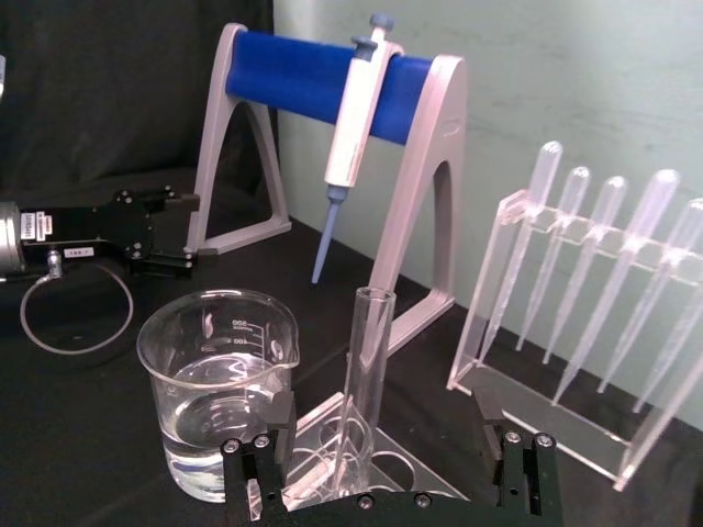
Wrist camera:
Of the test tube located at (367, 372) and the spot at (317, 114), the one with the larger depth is the spot at (317, 114).
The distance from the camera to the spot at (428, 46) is 29.9 inches.
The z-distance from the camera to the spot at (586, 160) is 25.6 inches.
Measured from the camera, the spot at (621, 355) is 12.5 inches away.
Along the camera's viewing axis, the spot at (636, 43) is 22.1 inches out.
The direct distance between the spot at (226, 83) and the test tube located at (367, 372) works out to 16.2 inches.
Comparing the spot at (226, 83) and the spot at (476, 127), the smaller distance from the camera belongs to the spot at (226, 83).
